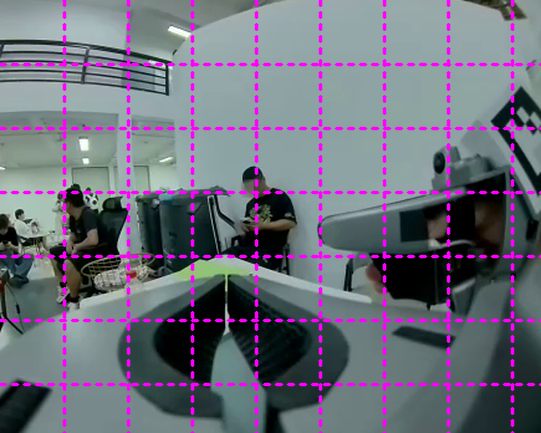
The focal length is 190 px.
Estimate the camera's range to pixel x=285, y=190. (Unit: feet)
5.4
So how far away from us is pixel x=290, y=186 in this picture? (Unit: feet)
5.3
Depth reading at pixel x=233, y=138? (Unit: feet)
6.2
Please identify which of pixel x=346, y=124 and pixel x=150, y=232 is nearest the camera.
pixel x=346, y=124
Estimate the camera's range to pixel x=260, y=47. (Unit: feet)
4.7
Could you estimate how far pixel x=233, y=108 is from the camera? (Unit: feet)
5.9
